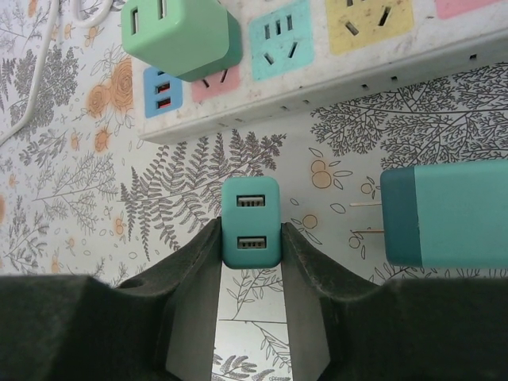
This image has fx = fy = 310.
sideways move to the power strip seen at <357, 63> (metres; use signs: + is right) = 0.045
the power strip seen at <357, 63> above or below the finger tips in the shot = above
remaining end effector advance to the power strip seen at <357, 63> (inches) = 1.8
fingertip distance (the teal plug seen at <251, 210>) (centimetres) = 1.8
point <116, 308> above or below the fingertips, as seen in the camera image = below
